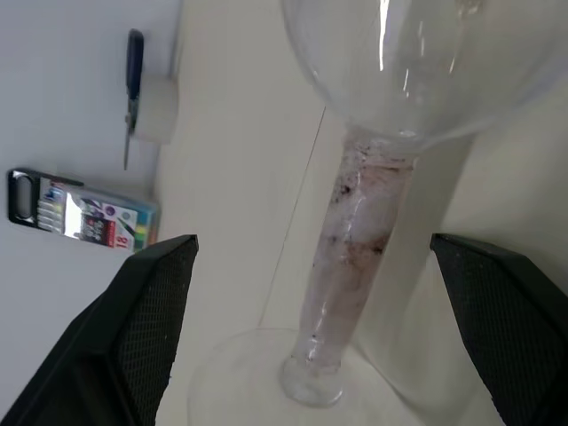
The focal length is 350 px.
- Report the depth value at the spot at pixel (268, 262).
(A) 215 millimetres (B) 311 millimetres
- (A) 215 millimetres
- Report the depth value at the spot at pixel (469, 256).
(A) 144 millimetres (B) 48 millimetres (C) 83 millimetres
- (C) 83 millimetres
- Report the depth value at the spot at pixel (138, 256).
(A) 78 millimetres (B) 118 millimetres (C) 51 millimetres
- (A) 78 millimetres
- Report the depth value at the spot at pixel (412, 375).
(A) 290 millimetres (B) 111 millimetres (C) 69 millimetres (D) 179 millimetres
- (B) 111 millimetres
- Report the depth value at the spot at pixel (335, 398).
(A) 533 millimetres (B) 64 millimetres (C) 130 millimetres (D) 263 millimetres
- (C) 130 millimetres
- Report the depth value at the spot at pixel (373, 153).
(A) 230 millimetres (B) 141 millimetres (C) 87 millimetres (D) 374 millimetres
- (C) 87 millimetres
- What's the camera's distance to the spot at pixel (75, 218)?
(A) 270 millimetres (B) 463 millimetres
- (B) 463 millimetres
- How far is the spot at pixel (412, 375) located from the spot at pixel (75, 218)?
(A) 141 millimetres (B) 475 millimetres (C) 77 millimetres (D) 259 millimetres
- (B) 475 millimetres
